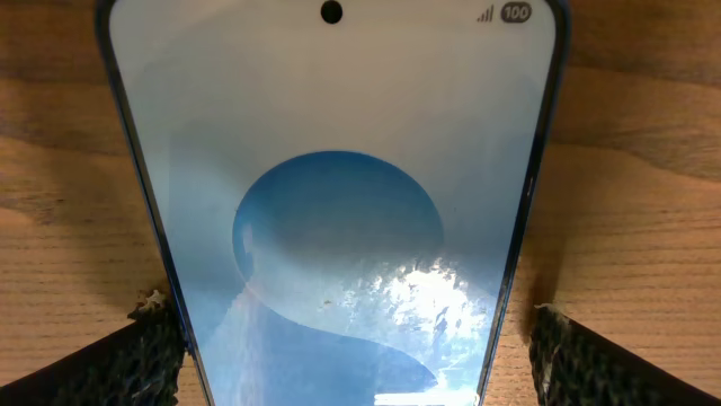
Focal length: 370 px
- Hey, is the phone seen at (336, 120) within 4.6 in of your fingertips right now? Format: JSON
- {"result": true}
